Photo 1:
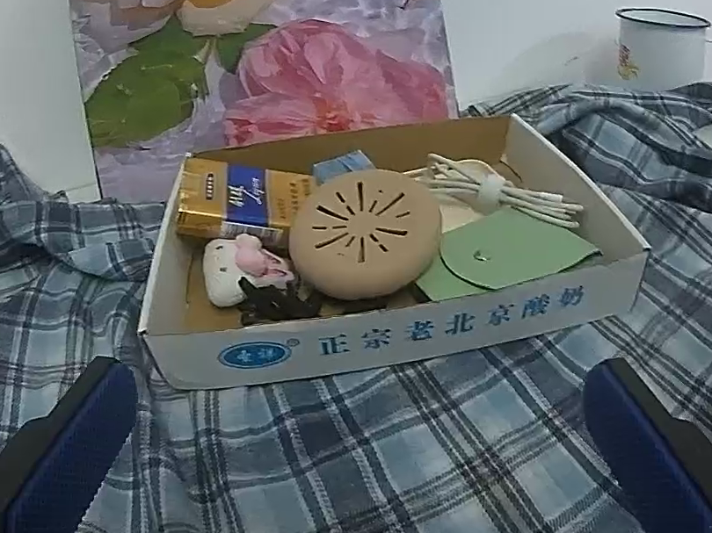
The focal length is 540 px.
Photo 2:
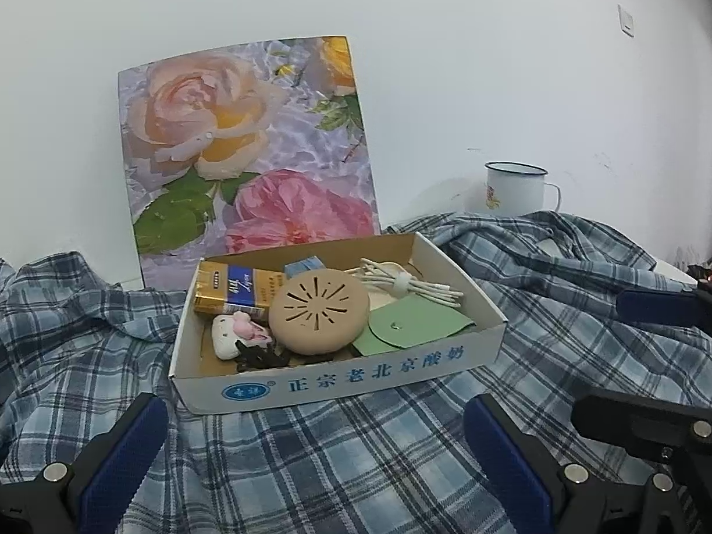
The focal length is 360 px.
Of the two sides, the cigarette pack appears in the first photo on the left.
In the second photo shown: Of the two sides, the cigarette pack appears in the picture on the left.
